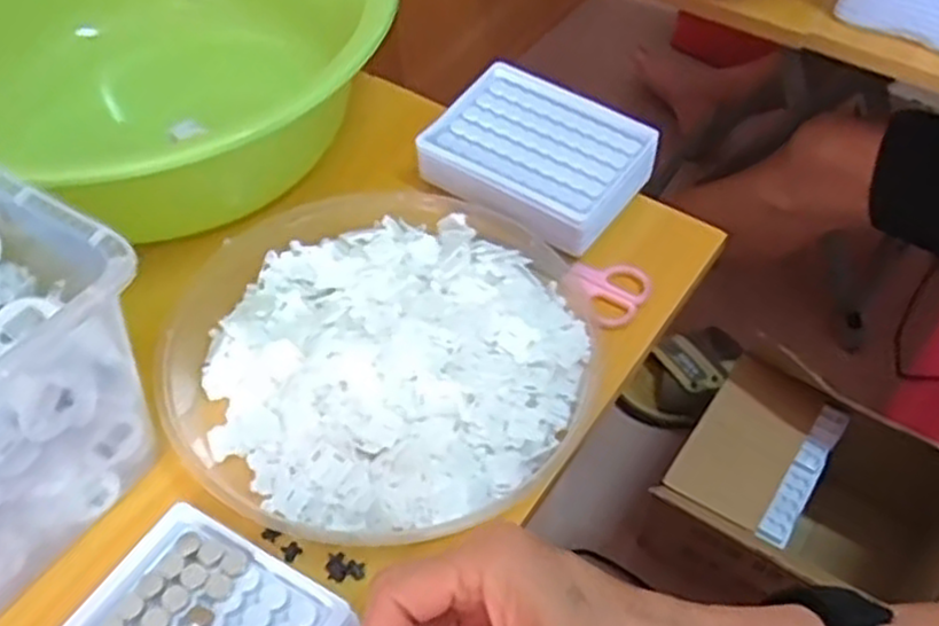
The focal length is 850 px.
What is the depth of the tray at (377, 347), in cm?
48.2
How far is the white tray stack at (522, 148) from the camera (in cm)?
56.7
